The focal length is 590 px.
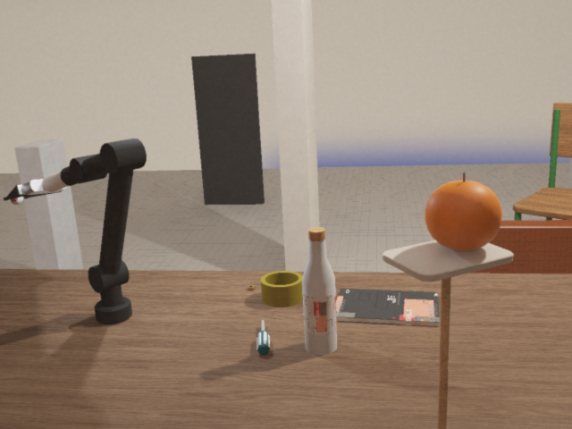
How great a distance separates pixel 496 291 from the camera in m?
1.30

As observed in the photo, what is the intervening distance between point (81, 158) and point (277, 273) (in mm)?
509

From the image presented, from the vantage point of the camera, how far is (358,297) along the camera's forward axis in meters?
1.28

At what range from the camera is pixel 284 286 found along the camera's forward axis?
126.5cm

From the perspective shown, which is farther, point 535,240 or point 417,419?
point 535,240

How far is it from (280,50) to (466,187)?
80.36 inches

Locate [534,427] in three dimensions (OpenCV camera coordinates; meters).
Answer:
(0.358, 0.307, 0.843)

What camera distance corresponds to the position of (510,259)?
2.051 ft

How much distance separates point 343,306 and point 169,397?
43.3 centimetres

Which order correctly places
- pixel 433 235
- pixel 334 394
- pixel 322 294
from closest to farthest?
pixel 433 235, pixel 334 394, pixel 322 294

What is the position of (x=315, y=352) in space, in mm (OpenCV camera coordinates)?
(55, 253, 1072)

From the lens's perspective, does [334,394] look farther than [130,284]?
No

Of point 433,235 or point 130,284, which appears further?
point 130,284

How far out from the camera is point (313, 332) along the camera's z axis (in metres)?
1.06

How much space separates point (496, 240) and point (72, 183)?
1.54 m

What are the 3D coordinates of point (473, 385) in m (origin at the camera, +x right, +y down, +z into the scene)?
(0.305, 0.279, 0.952)

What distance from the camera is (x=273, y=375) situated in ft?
3.32

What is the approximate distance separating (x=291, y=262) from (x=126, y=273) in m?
1.60

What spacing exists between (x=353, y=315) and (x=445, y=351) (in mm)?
530

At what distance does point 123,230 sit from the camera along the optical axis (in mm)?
1173

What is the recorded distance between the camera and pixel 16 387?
3.334ft

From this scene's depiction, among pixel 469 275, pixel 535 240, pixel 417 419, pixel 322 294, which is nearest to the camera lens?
pixel 417 419

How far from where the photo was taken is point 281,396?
950mm
